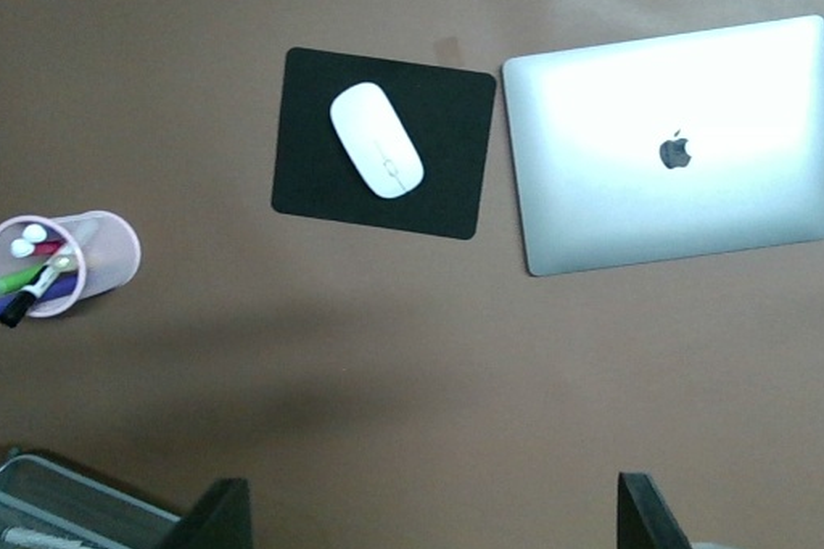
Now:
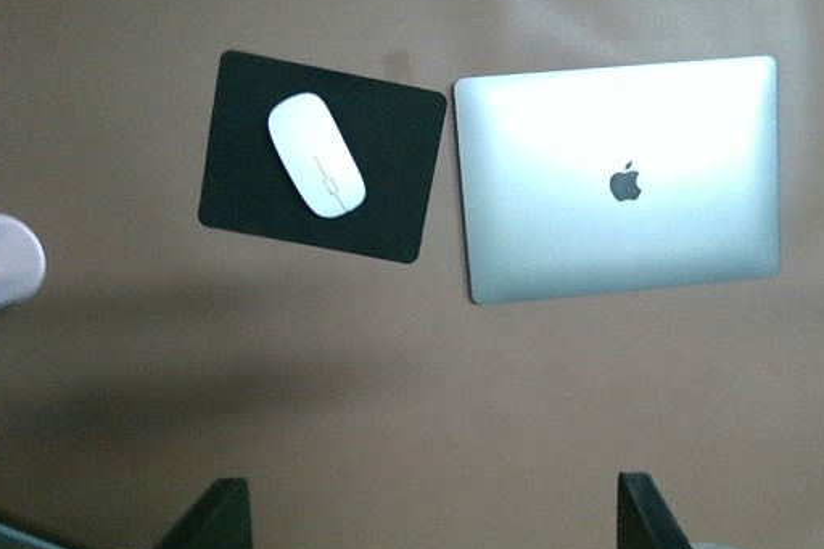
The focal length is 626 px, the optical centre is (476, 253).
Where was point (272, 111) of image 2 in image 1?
[334, 102]
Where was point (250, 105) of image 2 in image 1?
[314, 97]
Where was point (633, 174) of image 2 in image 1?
[682, 142]
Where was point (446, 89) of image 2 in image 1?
[495, 70]
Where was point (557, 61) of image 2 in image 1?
[601, 36]
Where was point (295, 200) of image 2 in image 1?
[358, 184]
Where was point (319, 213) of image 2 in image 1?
[381, 194]
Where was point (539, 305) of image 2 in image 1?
[595, 275]
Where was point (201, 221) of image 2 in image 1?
[274, 208]
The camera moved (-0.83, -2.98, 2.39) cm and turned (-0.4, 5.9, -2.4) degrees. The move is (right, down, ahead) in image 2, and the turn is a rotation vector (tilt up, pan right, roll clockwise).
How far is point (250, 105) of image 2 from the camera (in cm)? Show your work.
In image 1: (314, 97)
Lens distortion: small
Without the rotation = (314, 97) rotated by (0.4, -5.9, 2.4) degrees = (250, 79)
Disparity in y = 79 - 105 = -26 px
Pixels from centre = 79 - 253 = -174 px
Depth = (focal length · move down - pixels from centre · move ahead) / disparity = (626 · (-2.98) - (-174) · 2.39) / (-26) = (-1865.48 - (-415.86)) / (-26) = -1449.62 / (-26) = 55.8 cm
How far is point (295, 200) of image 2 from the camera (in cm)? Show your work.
In image 1: (358, 184)
Lens distortion: small
Without the rotation = (358, 184) rotated by (0.4, -5.9, 2.4) degrees = (293, 171)
Disparity in y = 171 - 200 = -29 px
Pixels from centre = 171 - 253 = -82 px
Depth = (focal length · move down - pixels from centre · move ahead) / disparity = (626 · (-2.98) - (-82) · 2.39) / (-29) = (-1865.48 - (-195.98)) / (-29) = -1669.5 / (-29) = 57.6 cm
